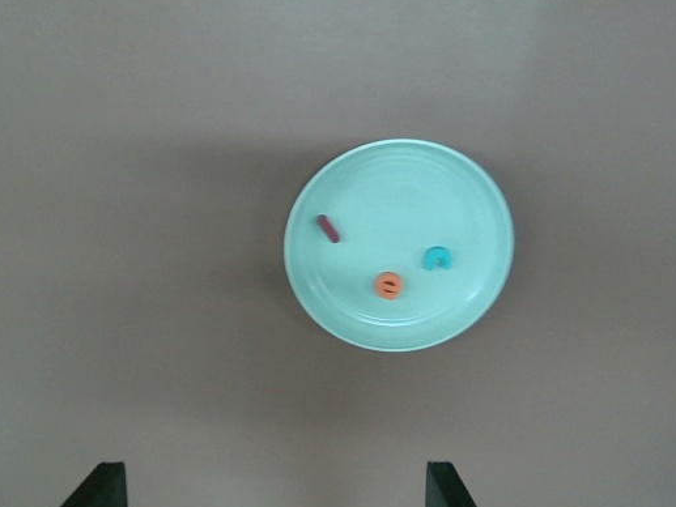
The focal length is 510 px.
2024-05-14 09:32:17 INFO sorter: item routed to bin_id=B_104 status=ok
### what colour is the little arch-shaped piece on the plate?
bright blue

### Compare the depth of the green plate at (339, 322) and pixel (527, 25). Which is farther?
The green plate at (339, 322).

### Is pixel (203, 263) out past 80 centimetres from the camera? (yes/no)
No.

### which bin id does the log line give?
B_104

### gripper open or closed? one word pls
open

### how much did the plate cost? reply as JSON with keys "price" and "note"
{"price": null, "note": "can't tell the price from a photo"}

